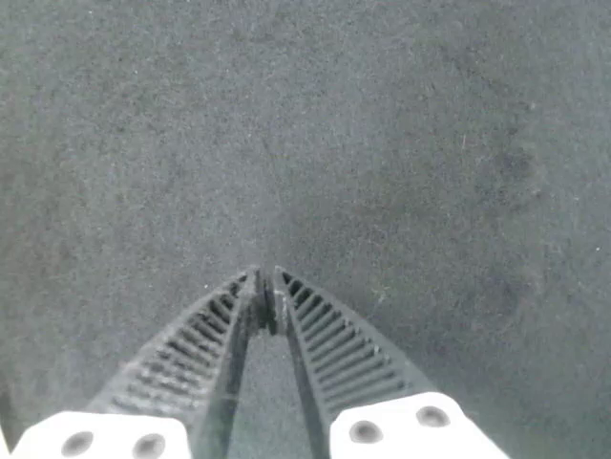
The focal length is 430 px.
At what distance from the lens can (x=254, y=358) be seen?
0.146 meters

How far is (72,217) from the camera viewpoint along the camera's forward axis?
15.0cm

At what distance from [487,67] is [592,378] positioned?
0.395 feet

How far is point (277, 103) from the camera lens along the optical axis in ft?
0.525

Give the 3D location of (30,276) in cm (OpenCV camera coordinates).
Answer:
(-9.1, 1.8, 14.7)

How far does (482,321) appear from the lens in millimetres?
156

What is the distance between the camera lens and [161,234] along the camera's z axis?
152 millimetres

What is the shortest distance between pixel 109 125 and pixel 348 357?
11.8 cm

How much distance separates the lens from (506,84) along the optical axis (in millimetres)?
167

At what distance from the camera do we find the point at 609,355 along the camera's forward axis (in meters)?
0.157

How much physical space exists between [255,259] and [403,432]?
3.52 inches

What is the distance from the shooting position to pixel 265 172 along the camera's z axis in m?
0.157

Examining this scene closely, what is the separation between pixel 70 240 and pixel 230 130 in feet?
0.220

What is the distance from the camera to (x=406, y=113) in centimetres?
16.3

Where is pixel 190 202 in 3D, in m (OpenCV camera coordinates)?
(-0.039, -0.007, 0.154)

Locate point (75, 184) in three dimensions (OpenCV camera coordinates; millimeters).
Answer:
(-78, -14, 152)

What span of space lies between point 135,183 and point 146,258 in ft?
0.089

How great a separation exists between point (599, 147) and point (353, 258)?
0.342 feet
